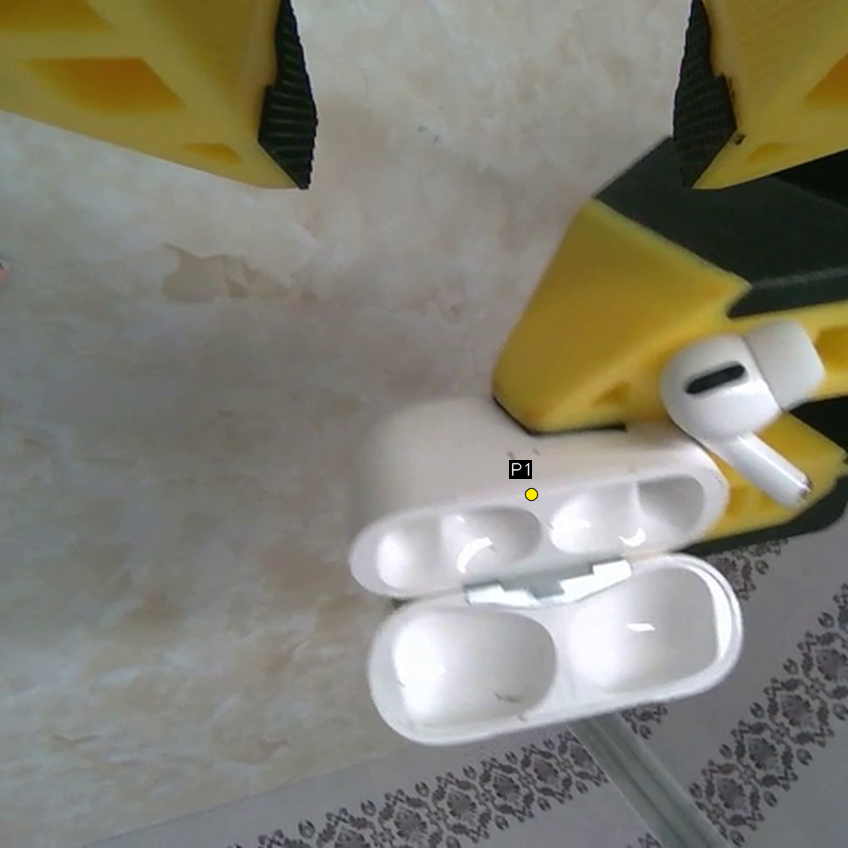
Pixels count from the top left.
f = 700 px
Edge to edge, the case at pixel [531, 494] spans 5.6 centimeters.
